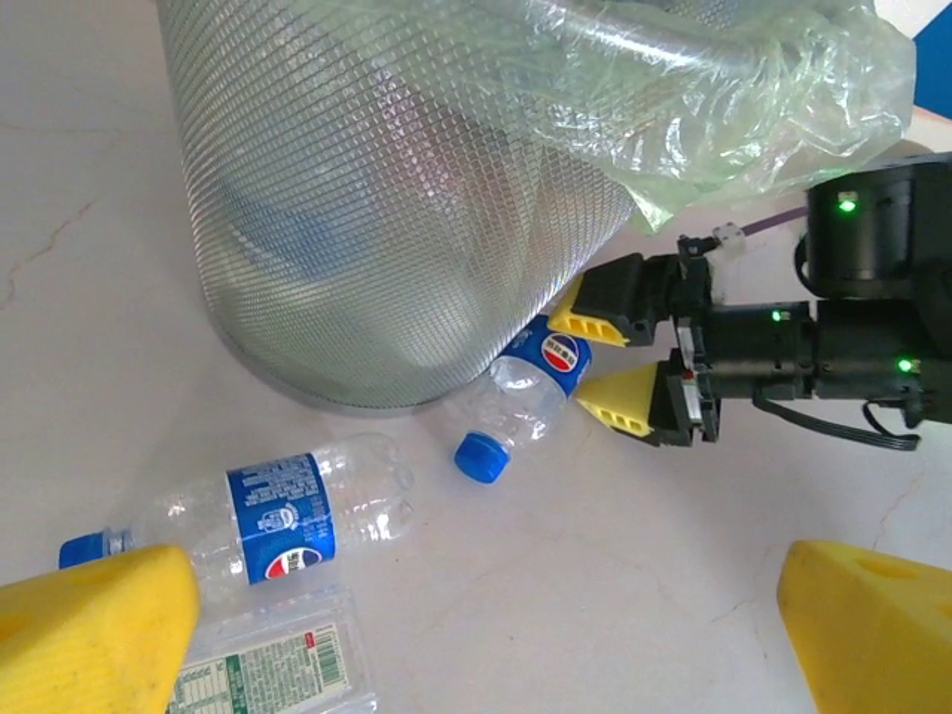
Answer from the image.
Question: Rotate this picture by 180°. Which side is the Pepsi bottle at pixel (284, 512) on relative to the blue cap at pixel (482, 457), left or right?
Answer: Right.

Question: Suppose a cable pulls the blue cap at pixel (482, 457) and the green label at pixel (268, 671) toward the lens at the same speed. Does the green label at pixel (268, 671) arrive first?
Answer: Yes.

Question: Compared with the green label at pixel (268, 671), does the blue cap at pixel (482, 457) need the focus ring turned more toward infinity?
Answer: Yes.

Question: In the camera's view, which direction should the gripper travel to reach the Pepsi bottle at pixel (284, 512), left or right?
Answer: Left.

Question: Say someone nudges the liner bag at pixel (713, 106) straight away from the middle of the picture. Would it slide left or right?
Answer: Right.

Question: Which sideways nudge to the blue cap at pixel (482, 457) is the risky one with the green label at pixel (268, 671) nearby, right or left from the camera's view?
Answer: Left.

